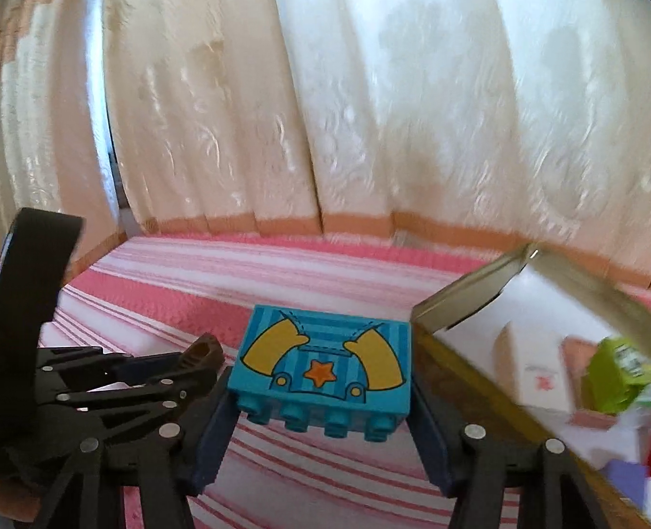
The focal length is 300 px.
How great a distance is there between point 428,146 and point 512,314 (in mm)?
195

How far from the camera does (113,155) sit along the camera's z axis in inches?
17.54

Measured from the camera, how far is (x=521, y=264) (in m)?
0.253

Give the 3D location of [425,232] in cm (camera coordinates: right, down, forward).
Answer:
(12.2, -4.2, 34.9)

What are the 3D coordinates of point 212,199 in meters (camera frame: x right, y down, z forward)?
(-0.166, -0.100, 0.412)

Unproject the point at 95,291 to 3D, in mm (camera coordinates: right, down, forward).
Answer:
(-324, 29, 322)

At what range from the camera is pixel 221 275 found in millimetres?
327

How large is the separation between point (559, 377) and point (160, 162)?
1.772ft

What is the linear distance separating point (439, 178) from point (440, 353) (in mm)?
227

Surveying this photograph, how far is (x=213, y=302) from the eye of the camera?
279 mm

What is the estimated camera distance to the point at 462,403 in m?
0.131

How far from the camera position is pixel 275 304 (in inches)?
10.66

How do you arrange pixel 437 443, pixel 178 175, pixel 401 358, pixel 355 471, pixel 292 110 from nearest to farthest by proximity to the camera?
pixel 437 443 → pixel 401 358 → pixel 355 471 → pixel 292 110 → pixel 178 175

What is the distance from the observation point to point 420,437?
81 millimetres

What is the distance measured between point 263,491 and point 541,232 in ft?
1.236

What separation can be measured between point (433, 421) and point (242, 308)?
0.220 metres

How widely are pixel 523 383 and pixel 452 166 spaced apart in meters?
0.235

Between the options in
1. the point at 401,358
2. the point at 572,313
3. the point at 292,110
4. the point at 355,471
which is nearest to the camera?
the point at 401,358

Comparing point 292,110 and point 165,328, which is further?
point 292,110

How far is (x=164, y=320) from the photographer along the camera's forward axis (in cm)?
25.5

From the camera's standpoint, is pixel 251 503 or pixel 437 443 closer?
pixel 437 443

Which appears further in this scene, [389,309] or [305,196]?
[305,196]

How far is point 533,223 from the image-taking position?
0.288 m
